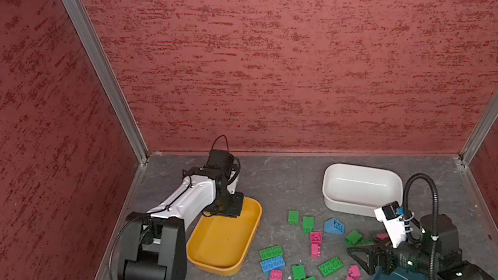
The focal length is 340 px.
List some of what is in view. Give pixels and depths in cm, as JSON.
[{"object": "pink brick", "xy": [316, 245], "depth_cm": 97.6}, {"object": "green brick", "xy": [298, 272], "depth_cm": 91.8}, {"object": "green long brick", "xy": [333, 264], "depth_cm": 94.6}]
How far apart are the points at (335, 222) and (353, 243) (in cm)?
8.4
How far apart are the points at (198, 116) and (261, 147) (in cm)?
25.5
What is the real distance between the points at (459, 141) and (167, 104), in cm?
103.9
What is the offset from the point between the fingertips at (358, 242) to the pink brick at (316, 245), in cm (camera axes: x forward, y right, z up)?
16.7, -8.8, -3.5
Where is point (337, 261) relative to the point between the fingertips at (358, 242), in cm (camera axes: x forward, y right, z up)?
14.5, -2.9, -7.8
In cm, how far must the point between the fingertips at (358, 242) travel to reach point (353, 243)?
17.6
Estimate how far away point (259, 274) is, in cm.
94.5
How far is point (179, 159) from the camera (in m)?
1.244
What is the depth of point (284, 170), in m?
1.212
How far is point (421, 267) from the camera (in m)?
0.682
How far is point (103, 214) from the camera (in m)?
1.030
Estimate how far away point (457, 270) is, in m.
0.616
